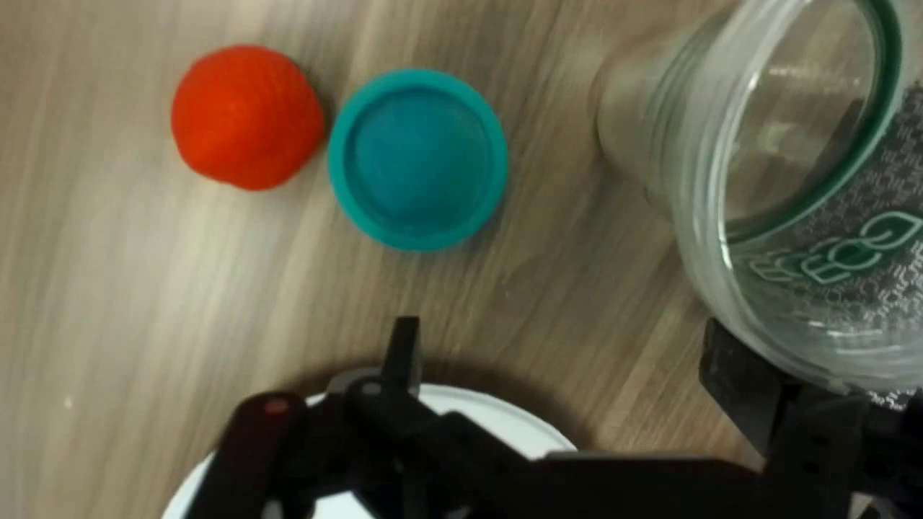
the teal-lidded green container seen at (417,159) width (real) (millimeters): 50
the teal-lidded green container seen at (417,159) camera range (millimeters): 153
